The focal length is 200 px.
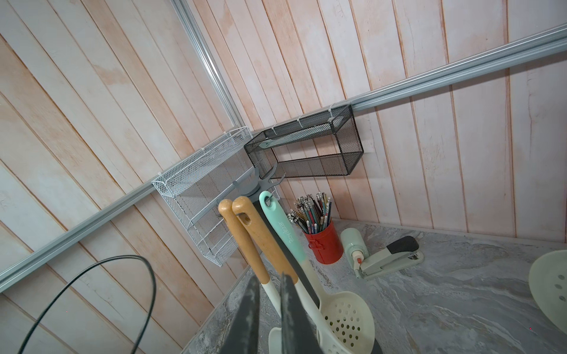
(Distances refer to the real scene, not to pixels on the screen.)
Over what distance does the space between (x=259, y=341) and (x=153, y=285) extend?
35.2 cm

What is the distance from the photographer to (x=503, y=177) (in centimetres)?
42.1

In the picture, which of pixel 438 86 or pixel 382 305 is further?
pixel 382 305

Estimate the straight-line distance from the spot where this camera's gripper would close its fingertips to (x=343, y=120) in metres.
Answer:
0.448

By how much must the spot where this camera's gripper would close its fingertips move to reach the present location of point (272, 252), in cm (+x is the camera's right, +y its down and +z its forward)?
(-0.1, 3.7, 14.4)

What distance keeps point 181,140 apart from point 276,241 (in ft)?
1.909

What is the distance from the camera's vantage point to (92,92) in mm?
553

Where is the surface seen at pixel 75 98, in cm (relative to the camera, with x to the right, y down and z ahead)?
(-52.5, -19.0, 52.8)

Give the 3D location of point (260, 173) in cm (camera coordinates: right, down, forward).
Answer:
(-4.2, -0.3, 72.0)

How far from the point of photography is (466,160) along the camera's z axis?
447 millimetres

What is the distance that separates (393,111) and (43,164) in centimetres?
87.0

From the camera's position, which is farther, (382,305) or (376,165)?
(376,165)

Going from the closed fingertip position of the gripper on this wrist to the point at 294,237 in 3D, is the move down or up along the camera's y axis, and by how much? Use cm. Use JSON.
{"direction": "down", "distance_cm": 2.4}

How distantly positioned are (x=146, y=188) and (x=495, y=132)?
858mm

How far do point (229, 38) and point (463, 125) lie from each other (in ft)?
2.289

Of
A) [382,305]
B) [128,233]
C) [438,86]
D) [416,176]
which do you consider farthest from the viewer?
[128,233]

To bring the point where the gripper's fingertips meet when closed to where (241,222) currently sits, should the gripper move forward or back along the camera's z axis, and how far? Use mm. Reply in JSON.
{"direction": "forward", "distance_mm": 130}

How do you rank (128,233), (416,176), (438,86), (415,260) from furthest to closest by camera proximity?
(128,233) → (416,176) → (415,260) → (438,86)

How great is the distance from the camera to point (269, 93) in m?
0.695

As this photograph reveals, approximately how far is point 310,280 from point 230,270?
0.573m

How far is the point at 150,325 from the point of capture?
59.8cm

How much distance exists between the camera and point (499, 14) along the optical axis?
32.7cm

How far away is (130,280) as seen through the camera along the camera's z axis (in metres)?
0.576

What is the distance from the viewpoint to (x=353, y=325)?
1.094 feet

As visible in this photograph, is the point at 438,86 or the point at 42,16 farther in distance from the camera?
the point at 42,16

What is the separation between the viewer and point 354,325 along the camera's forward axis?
1.093 feet

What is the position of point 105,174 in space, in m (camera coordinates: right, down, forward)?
(-0.471, 0.001, 0.561)
